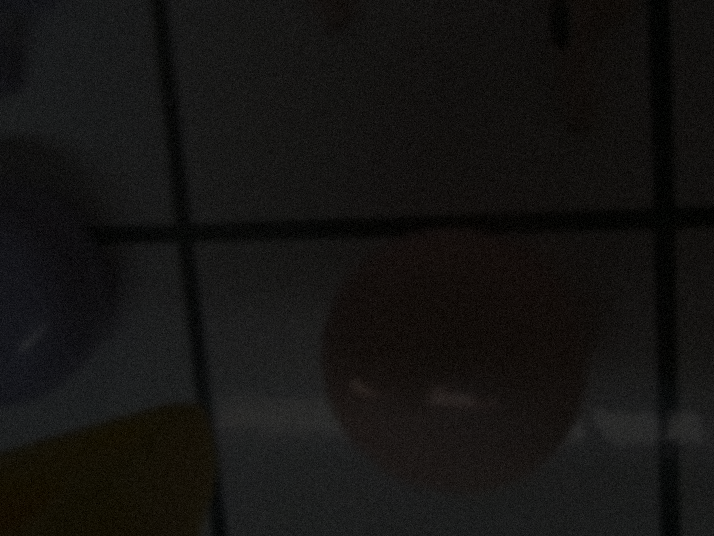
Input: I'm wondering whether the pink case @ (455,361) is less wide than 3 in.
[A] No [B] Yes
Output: [B] Yes
